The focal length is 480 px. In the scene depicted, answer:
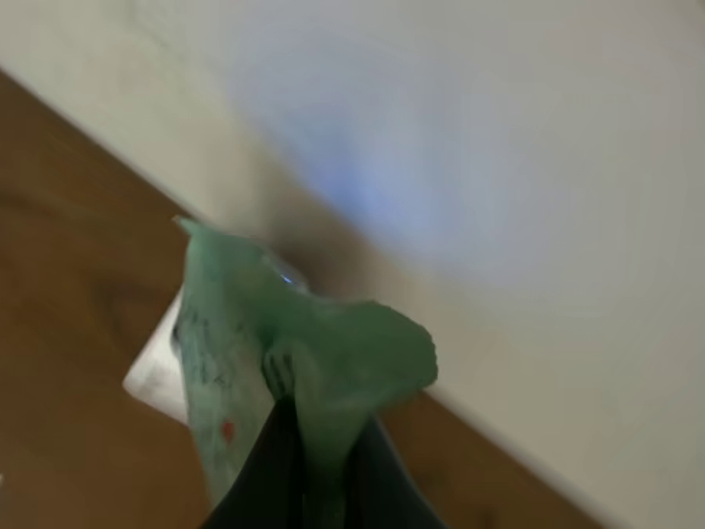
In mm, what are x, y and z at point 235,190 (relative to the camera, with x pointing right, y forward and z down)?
(-97, 386, -61)

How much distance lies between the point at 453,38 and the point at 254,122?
147 millimetres

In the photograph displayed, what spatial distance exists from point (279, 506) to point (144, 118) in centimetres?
37.2

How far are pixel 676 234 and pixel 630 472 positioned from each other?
31.3 cm

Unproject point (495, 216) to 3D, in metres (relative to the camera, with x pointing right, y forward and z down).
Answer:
(0.090, 0.311, -0.030)

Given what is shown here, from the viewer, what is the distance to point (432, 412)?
0.50 m

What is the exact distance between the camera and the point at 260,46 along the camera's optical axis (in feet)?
0.92

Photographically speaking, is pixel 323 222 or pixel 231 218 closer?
pixel 323 222

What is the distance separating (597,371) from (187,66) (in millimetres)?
381

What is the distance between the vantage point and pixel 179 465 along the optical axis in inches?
13.88

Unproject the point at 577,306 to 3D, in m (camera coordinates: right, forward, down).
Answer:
(0.156, 0.343, 0.029)

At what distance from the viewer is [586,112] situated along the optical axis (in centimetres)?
24.7

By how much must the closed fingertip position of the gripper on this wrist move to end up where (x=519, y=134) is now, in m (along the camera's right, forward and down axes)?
(0.097, 0.171, -0.105)

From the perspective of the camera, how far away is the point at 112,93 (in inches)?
14.14

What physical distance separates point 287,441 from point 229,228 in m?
0.37

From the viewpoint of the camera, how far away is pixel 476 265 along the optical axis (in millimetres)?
348

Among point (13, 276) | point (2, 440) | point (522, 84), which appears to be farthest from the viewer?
point (13, 276)

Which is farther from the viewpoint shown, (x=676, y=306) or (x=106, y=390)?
(x=106, y=390)

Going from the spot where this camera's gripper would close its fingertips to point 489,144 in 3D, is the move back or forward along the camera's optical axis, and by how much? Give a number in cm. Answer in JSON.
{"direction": "forward", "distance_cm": 18.1}

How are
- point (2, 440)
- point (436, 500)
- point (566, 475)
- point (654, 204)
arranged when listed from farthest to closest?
point (566, 475)
point (436, 500)
point (2, 440)
point (654, 204)

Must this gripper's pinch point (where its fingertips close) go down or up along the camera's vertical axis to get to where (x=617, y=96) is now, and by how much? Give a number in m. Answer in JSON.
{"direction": "up", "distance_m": 0.116}

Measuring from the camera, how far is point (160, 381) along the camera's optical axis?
33.6 centimetres

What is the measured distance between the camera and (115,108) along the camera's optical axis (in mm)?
370

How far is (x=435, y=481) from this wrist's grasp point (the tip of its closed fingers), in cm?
42.8

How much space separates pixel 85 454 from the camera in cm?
32.1

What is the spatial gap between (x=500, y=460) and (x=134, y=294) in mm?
416
